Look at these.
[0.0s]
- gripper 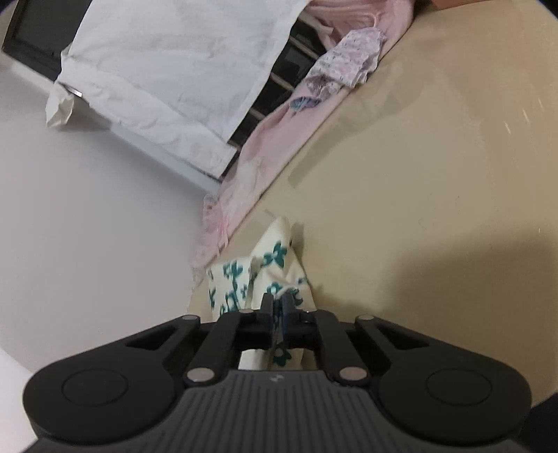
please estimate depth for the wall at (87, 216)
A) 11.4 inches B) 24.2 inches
B

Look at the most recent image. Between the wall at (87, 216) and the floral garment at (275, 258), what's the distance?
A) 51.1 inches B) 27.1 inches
B

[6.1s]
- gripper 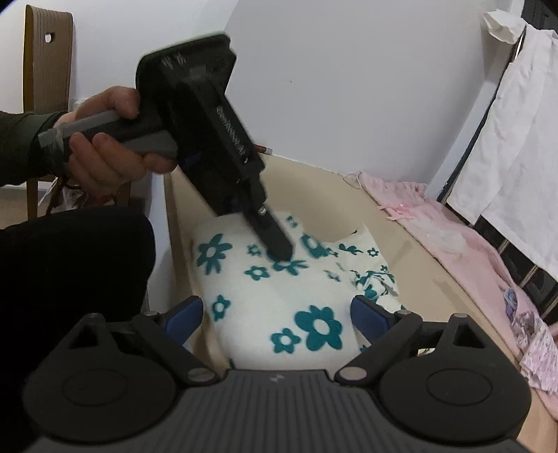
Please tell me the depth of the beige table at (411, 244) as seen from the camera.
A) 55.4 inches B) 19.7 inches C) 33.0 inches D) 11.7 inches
B

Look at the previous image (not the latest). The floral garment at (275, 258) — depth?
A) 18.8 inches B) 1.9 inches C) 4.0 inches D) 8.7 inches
D

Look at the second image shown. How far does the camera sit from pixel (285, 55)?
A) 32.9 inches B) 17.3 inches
B

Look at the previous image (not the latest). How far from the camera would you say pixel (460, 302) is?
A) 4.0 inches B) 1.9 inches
A

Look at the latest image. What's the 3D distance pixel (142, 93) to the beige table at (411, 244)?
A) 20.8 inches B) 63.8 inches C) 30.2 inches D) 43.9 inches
A

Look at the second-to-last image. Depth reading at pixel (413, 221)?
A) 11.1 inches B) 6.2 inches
B

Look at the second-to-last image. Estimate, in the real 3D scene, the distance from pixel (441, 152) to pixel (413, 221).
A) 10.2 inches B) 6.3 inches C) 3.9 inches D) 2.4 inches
D

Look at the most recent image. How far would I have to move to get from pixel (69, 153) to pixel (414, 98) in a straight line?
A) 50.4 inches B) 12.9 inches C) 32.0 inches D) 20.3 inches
C

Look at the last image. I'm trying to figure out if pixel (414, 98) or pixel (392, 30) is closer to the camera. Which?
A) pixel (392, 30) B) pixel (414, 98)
A

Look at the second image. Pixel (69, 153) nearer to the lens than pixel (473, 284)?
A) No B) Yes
B

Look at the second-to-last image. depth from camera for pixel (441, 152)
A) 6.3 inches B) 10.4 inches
A

